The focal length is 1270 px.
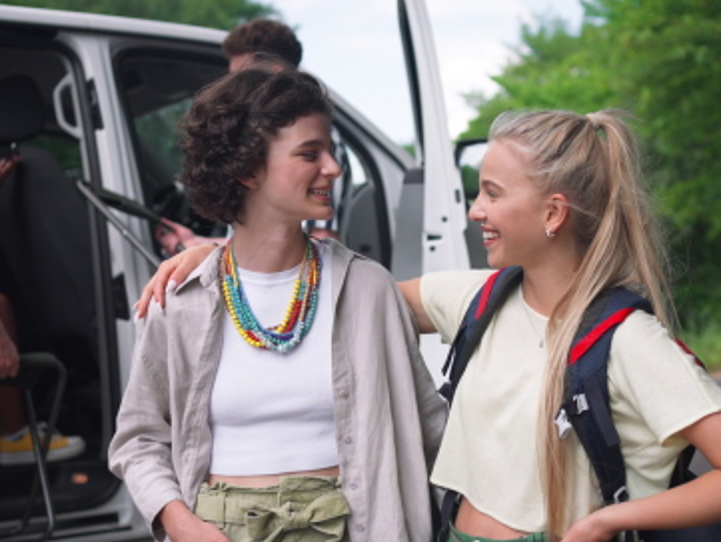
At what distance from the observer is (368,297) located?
249cm

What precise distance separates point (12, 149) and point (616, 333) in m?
3.32

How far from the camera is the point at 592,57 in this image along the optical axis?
22244 mm

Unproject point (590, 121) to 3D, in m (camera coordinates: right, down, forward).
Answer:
(0.43, -0.28, 2.36)

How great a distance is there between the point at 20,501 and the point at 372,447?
8.42 ft

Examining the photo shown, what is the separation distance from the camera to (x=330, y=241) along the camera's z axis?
265 centimetres

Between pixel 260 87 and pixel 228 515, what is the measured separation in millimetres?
813

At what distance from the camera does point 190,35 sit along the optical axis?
15.9 ft

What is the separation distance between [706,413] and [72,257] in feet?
11.5

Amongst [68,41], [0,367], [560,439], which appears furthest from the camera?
[68,41]

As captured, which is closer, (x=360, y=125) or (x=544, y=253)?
(x=544, y=253)

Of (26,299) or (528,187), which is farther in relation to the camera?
(26,299)

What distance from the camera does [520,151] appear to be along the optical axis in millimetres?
2327

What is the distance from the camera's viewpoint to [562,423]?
7.01 feet

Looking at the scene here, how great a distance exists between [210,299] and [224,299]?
0.11 ft

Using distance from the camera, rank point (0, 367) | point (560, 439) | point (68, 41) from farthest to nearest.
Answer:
point (68, 41) > point (0, 367) > point (560, 439)

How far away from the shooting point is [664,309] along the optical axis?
2239 millimetres

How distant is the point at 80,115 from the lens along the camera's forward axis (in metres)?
4.57

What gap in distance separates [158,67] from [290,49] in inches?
41.5

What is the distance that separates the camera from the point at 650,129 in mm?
19752

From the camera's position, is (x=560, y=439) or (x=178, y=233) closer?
(x=560, y=439)

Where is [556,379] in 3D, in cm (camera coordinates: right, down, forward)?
(34, 19, 217)

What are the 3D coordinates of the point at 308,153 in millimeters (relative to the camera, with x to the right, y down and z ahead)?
(-100, -229, 2474)
